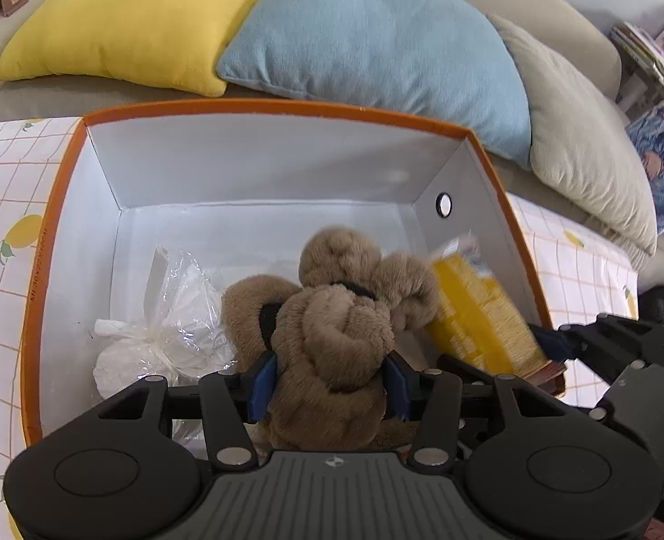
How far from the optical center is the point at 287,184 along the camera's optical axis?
273 millimetres

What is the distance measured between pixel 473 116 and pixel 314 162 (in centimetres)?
23.1

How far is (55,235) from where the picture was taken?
13.4cm

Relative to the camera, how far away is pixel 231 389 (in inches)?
3.88

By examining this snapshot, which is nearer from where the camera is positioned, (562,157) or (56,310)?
(56,310)

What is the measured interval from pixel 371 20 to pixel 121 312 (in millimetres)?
399

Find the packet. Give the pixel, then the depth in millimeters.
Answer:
(476,320), 181 millimeters

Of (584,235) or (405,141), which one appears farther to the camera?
(584,235)

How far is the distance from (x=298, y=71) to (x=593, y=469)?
37.4 cm

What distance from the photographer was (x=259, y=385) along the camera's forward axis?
0.352 ft

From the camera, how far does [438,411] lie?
77 mm

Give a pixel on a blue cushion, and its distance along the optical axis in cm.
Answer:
(378, 55), 30.9 cm

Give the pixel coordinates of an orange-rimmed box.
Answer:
(252, 109)

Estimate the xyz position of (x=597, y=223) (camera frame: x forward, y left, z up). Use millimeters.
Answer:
(476, -492, 91)

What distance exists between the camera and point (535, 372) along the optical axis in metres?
0.16

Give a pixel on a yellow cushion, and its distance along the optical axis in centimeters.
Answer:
(126, 33), 25.1 centimeters

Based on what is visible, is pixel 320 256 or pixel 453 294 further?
pixel 453 294

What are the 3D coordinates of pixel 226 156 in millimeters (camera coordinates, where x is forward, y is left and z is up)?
(228, 77, 84)

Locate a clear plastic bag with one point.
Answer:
(166, 329)

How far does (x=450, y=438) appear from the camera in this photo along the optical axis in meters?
0.06

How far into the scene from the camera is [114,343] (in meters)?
0.16

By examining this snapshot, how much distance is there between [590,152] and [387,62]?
0.33 metres

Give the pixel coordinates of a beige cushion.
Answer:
[589, 145]
